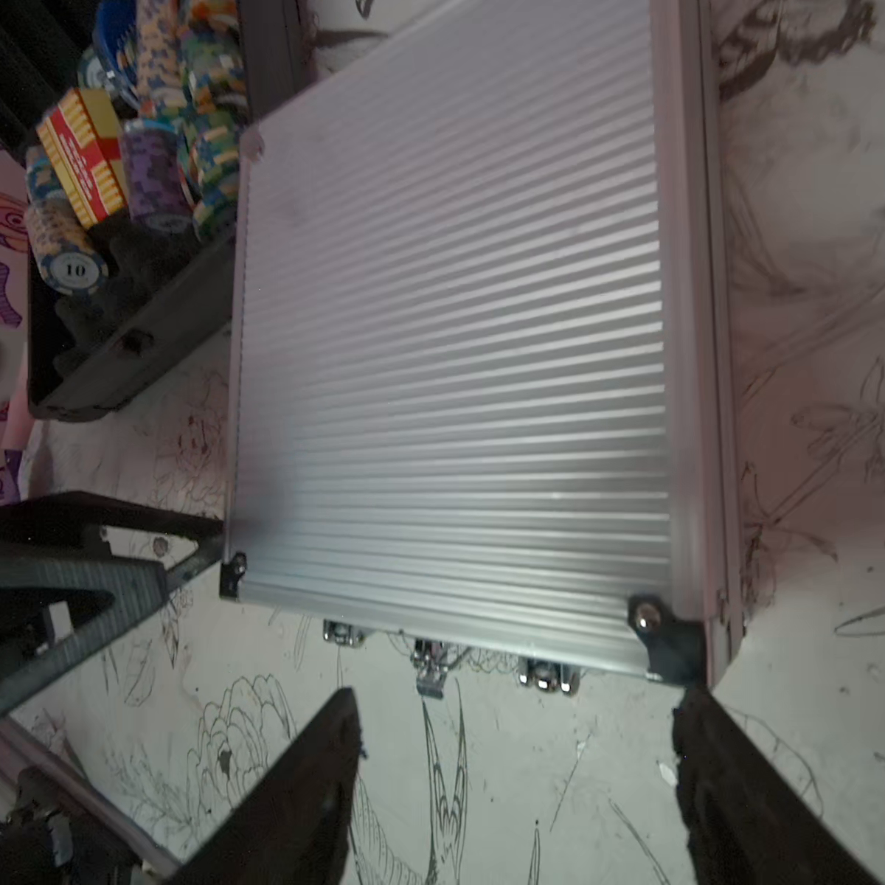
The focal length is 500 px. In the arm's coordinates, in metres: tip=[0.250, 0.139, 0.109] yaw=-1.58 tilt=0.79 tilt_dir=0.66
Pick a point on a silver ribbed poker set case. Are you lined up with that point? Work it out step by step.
Silver ribbed poker set case: pixel (482, 490)
Spot straight below the gripper: (600, 663)
Offset right in the image ~ -0.038 m
Offset up in the image ~ 0.042 m
Image right, in the arm's axes = (cos(yaw), sin(yaw)) = (cos(-1.58), sin(-1.58)) = (-0.009, -1.000)
Image up, in the arm's axes = (-sin(yaw), cos(yaw)) = (1.000, -0.009)
Move = offset right * image right + offset up * image up = -0.038 * (-0.009, -1.000) + 0.042 * (1.000, -0.009) = (0.042, 0.038) m
Goal = tip + move = (0.250, 0.139) + (0.042, 0.038) = (0.292, 0.177) m
Length of the move = sqrt(0.042**2 + 0.038**2) = 0.057 m
Lined up (within 0.02 m)? 0.057 >= 0.02, so no
